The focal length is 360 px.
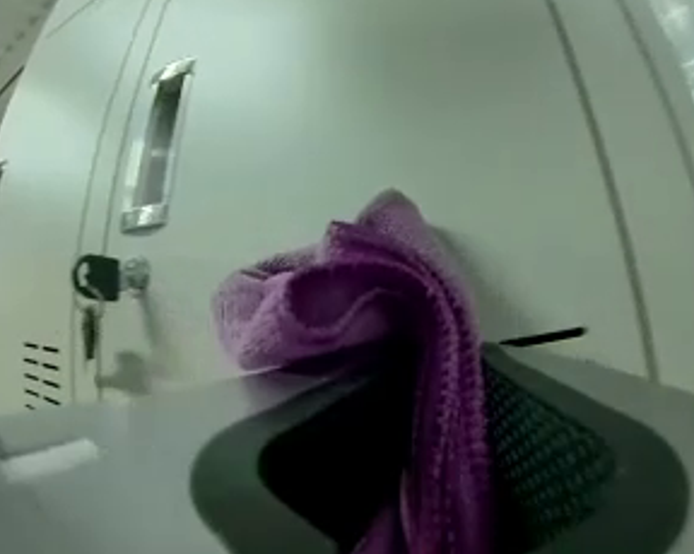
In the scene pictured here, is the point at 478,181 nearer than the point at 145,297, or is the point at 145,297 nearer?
the point at 478,181

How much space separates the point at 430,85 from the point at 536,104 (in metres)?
0.046

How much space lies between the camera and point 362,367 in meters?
0.105

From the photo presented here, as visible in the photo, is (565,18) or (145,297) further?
(145,297)

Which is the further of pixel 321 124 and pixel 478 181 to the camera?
pixel 321 124

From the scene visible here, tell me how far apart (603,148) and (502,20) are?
7.5 centimetres

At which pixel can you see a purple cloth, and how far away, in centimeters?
(447, 432), 10.7 centimeters

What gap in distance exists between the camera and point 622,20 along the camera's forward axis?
0.315 ft

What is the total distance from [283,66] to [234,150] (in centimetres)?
5.0

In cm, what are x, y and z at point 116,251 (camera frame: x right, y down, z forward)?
(-13.4, -0.8, 21.1)

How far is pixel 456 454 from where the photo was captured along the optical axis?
0.346ft

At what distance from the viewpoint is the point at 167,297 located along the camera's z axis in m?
0.187

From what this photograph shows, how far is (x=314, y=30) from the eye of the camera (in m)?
0.165

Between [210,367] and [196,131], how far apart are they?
0.120m

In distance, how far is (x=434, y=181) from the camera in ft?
0.429

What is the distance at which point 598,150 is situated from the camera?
103 millimetres

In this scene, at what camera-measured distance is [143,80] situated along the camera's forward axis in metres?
0.228

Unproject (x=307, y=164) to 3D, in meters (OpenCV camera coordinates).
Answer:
(-0.019, -0.047, 0.157)
